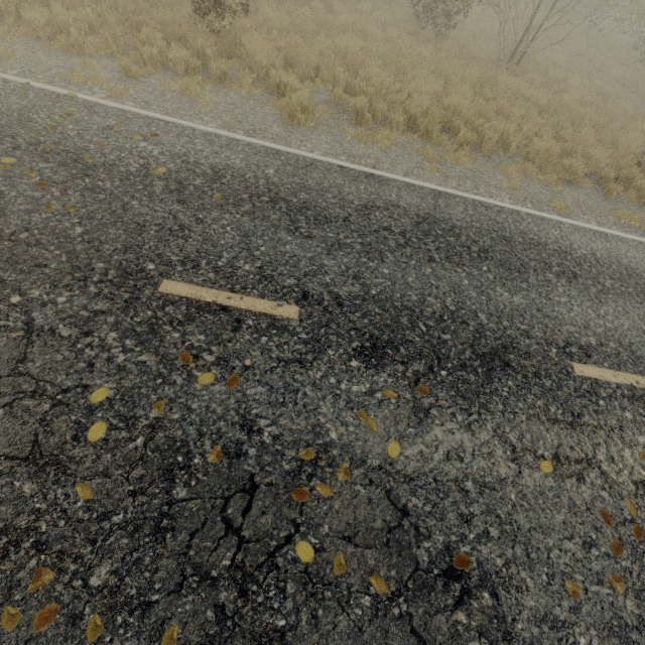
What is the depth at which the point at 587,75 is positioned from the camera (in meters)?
13.2

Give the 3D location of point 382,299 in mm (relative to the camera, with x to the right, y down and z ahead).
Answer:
(746, -282, 4012)

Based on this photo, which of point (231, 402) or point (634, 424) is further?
point (634, 424)

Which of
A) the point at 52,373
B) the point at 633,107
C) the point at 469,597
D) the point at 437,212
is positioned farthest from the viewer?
the point at 633,107

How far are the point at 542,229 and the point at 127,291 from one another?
674 cm

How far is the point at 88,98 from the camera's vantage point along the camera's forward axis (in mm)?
5402

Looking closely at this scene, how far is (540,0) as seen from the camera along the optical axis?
10.1 m

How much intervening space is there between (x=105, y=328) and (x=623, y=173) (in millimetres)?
11590

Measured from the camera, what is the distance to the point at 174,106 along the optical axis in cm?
611

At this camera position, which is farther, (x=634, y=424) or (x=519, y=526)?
(x=634, y=424)

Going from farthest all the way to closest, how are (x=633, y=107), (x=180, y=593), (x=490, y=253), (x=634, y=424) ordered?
(x=633, y=107) > (x=490, y=253) > (x=634, y=424) > (x=180, y=593)

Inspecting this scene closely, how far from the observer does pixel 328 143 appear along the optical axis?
6.49 metres

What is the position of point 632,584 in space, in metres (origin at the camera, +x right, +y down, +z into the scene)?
(2.69, 2.27, 2.79)

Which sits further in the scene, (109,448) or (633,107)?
(633,107)

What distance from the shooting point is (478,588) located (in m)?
2.55

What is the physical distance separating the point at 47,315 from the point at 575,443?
546 cm

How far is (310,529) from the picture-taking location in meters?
2.54

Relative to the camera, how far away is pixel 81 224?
3.73 m

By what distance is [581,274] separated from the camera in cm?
525

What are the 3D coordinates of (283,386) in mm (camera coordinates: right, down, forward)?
(-376, 620, 3123)

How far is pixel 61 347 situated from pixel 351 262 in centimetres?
322

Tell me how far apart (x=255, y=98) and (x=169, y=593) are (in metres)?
8.22

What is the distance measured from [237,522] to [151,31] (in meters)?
10.1
